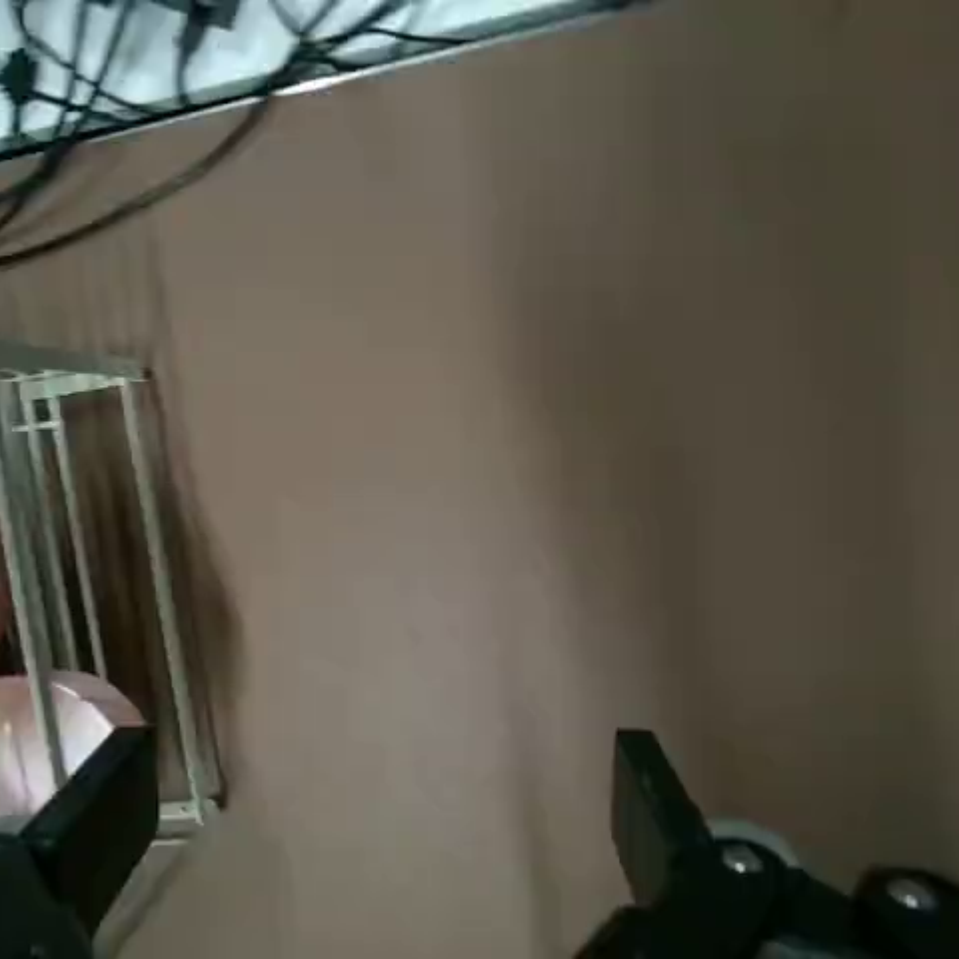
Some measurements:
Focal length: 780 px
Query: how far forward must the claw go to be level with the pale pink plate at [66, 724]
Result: Approximately 22.9 centimetres.
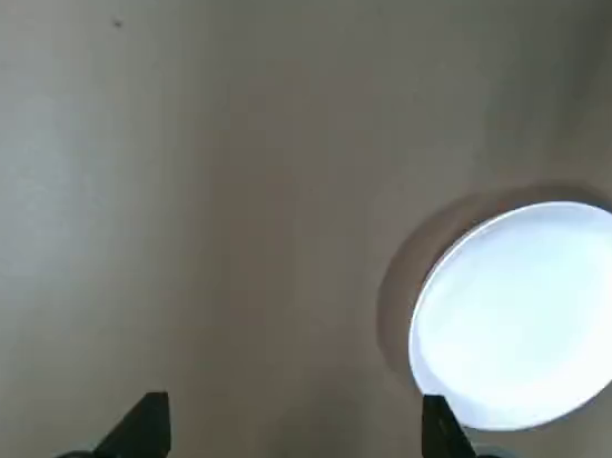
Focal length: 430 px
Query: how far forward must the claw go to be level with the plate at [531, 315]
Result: Approximately 17.8 centimetres.
